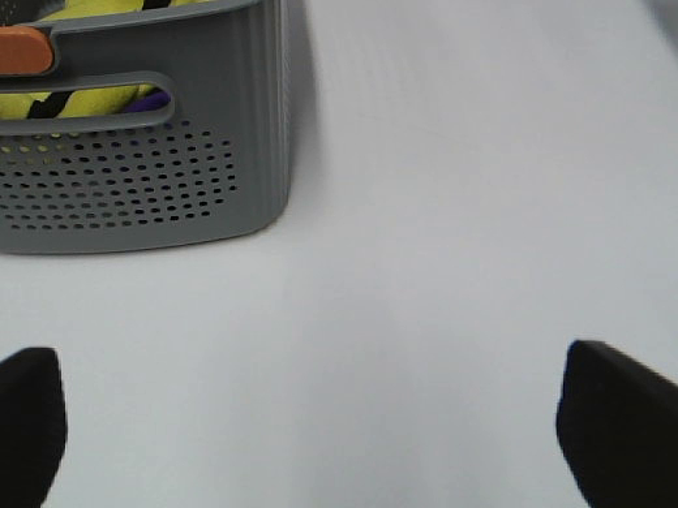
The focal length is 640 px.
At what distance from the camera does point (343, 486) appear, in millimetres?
344 mm

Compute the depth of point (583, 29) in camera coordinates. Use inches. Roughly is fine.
23 in

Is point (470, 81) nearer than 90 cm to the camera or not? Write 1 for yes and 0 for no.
1

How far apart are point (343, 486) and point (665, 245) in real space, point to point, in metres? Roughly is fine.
0.27 m

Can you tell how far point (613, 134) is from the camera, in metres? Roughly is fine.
0.50 m

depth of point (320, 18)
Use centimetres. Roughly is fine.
59 cm

